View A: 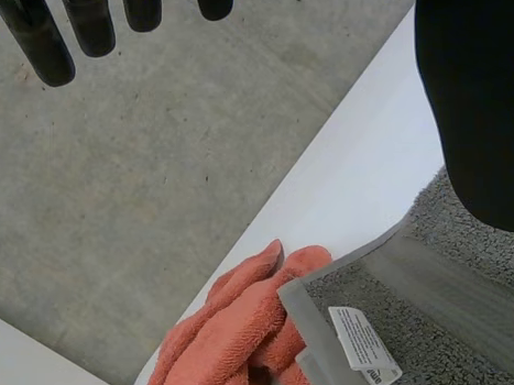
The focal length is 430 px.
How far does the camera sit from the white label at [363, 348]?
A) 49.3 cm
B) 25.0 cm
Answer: B
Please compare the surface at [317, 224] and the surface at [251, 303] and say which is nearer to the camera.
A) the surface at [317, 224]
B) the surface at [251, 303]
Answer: B
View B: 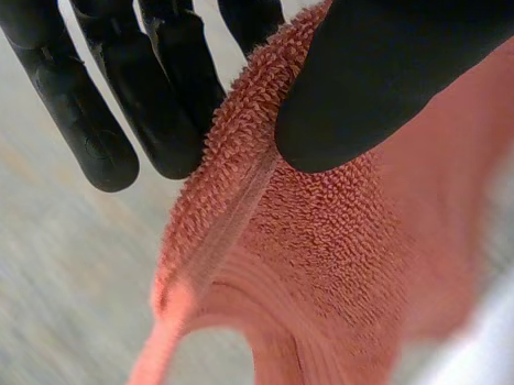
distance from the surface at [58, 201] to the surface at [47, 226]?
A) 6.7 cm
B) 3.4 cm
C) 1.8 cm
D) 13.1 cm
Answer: B
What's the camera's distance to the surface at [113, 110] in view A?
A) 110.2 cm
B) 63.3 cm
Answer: B
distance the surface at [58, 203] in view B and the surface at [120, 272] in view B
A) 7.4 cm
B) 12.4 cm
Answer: B
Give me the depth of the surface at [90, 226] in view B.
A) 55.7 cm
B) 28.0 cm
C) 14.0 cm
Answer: A
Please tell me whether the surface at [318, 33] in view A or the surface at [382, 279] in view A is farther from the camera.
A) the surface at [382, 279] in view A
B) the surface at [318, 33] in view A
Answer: B
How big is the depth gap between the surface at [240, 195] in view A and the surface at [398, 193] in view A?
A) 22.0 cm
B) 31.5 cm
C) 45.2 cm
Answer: B
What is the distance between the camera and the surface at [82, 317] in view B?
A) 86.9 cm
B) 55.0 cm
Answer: B
